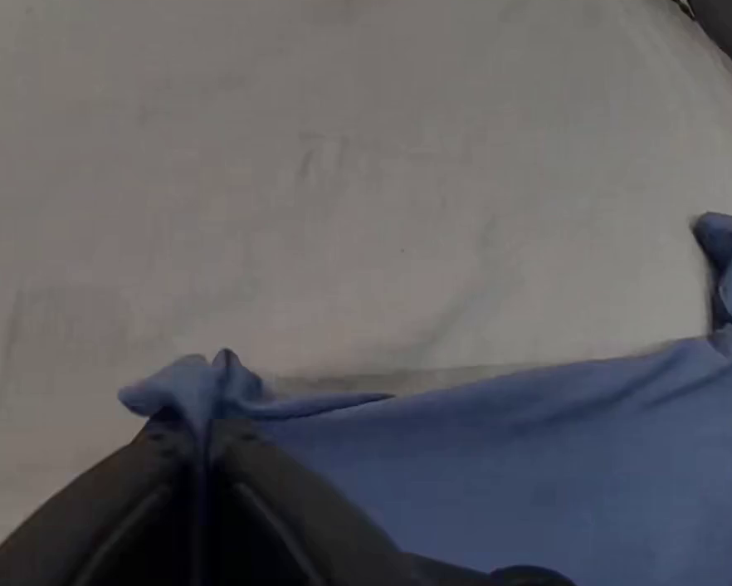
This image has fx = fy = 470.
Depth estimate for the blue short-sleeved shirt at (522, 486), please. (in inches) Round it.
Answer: 10 inches.
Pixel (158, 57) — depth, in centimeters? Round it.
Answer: 26 centimeters.
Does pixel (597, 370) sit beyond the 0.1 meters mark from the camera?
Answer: Yes.
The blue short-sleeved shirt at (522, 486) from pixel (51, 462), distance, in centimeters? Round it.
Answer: 23 centimeters.
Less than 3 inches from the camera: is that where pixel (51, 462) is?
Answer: No.
